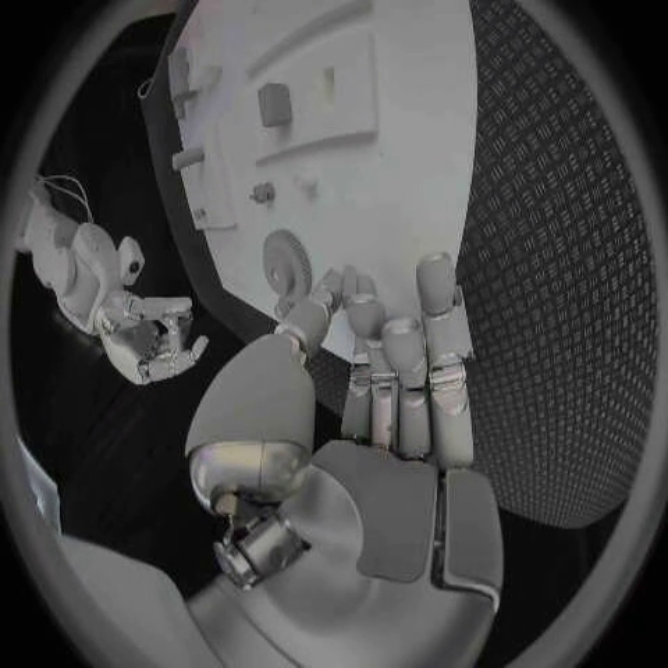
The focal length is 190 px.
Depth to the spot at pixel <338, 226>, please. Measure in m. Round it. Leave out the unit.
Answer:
0.13
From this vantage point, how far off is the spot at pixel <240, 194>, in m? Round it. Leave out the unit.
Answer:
0.16
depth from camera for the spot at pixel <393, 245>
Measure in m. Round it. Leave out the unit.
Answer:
0.11
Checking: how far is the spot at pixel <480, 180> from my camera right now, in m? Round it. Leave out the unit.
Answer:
0.07
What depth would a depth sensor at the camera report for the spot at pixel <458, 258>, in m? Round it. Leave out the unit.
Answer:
0.10
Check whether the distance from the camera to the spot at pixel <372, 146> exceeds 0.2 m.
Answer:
No.
